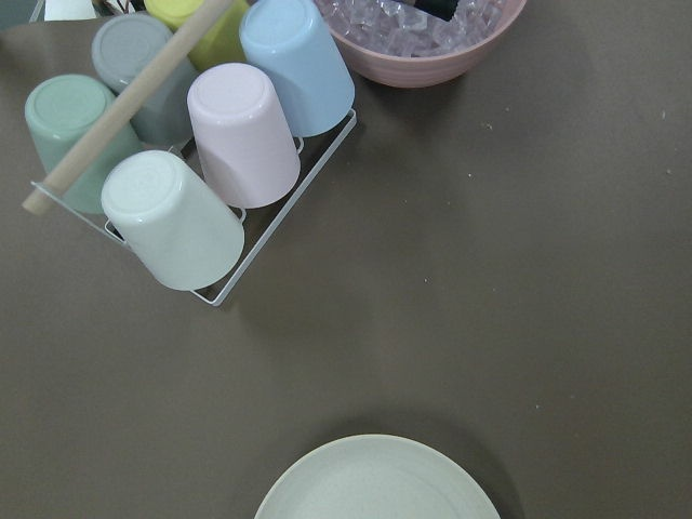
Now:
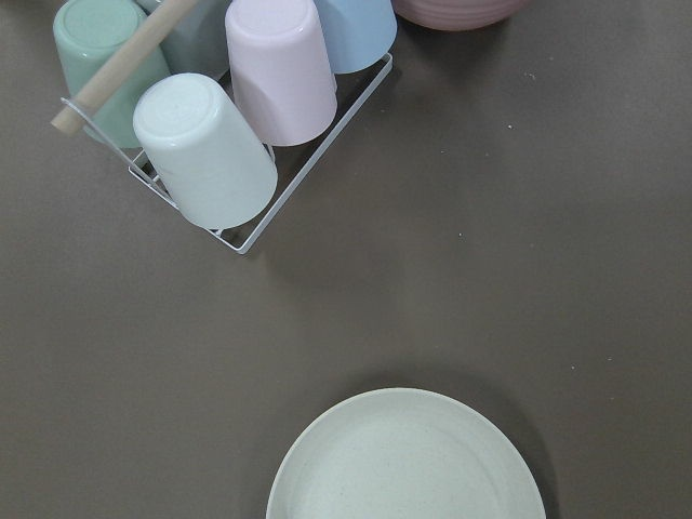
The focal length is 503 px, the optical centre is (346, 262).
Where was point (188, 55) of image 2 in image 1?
[157, 125]
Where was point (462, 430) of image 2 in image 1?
[431, 474]
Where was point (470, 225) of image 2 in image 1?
[435, 271]
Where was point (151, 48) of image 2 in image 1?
[118, 129]
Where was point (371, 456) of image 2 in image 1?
[344, 502]
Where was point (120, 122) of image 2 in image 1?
[92, 193]
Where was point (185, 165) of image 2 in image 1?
[152, 237]
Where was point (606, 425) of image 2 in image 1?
[569, 463]
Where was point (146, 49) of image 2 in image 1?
[113, 131]
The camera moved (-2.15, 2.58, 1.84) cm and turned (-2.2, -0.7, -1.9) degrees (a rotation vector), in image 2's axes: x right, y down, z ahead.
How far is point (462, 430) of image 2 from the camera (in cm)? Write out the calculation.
Match in image 1: (431, 474)
Lens distortion: small
With the camera's turn undone = (431, 474) rotated by (2.2, 0.7, 1.9) degrees = (429, 455)
Disparity in x = 429 − 462 = -33 px
Pixels from centre = 429 − 346 = 83 px
Depth = (focal length × move right − pixels from centre × move ahead) ÷ disparity = (503 × (-2.15) − 83 × 1.84) ÷ (-33) = (-1081.45 − 152.72) ÷ (-33) = -1234.17 ÷ (-33) = 37.4 cm
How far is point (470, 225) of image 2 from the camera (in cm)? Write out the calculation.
Match in image 1: (435, 271)
Lens distortion: small
With the camera's turn undone = (435, 271) rotated by (2.2, 0.7, 1.9) degrees = (441, 255)
Disparity in y = 255 − 225 = 30 px
Pixels from centre = 255 − 262 = -7 px
Depth = (focal length × move down − pixels from centre × move ahead) ÷ disparity = (503 × 2.58 − (-7) × 1.84) ÷ 30 = (1297.74 − (-12.88)) ÷ 30 = 1310.62 ÷ 30 = 43.7 cm
